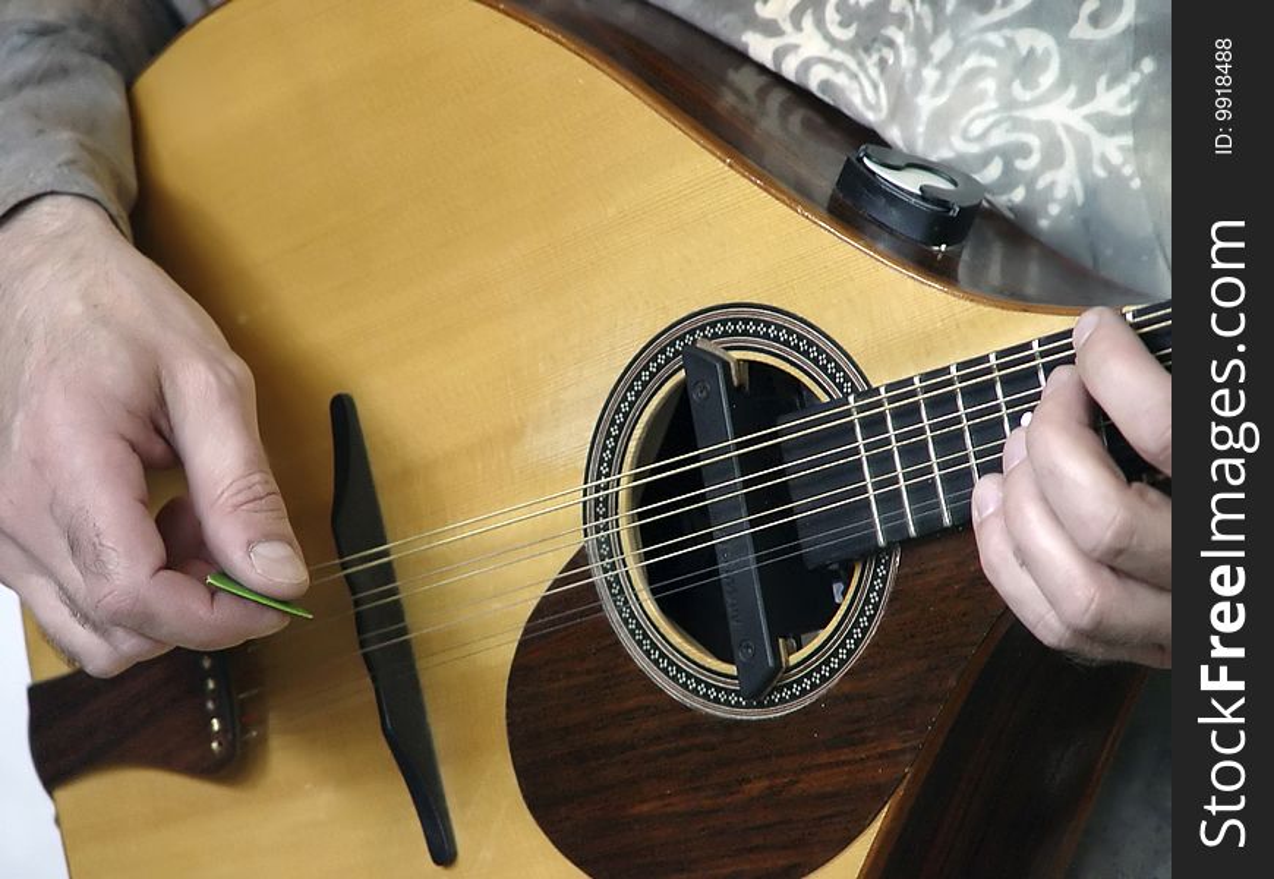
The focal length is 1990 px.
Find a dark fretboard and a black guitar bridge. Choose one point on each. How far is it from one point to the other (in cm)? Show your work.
Dark fretboard: at (926, 443), depth: about 55.5 cm
Black guitar bridge: at (384, 627), depth: about 67.3 cm
Gap in the image plane: about 17.8 cm
Depth gap = 67.3 - 55.5 = 11.8 cm
Straight-line distance = sqrt(gap in the image plane^2 + depth gap^2) = sqrt(17.8^2 + 11.8^2) = 21.4 cm
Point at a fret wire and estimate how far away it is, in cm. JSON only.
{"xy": [932, 456], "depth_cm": 55.4}
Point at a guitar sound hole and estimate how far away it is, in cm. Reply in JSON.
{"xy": [688, 516], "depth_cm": 64.4}
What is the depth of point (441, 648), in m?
0.67
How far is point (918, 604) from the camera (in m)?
0.57
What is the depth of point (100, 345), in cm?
65.5
